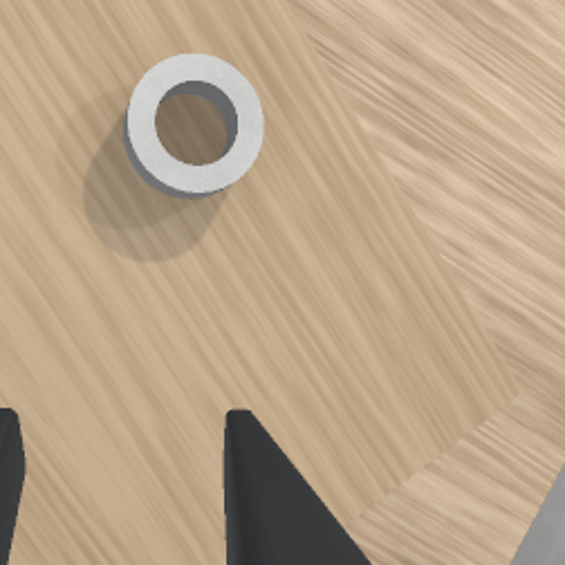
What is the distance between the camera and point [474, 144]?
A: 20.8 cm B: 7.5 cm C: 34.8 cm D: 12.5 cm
C: 34.8 cm
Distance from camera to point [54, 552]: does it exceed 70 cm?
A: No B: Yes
A: No
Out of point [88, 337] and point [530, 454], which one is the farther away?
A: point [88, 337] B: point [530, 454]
B: point [530, 454]
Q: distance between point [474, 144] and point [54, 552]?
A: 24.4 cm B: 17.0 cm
A: 24.4 cm
